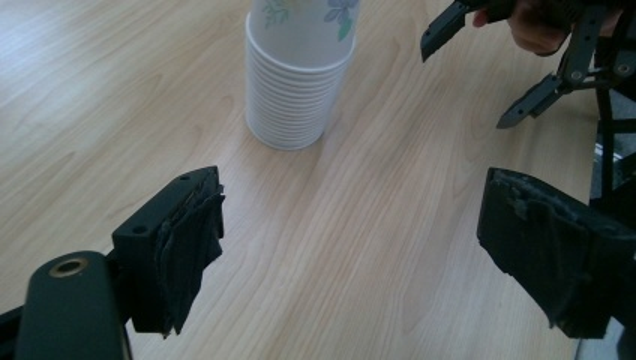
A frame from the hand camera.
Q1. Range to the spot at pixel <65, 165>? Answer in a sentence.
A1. The camera is 24.2 centimeters from the spot at pixel <65, 165>.

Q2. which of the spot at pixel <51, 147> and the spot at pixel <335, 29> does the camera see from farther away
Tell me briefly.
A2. Looks like the spot at pixel <51, 147>.

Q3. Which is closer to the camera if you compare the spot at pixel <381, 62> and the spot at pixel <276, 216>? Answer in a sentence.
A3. The spot at pixel <276, 216> is the nearer one.

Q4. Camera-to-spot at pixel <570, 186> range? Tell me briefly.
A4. About 32.8 centimeters from the camera.

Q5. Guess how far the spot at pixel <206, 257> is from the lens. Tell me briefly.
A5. Around 8.8 centimeters.

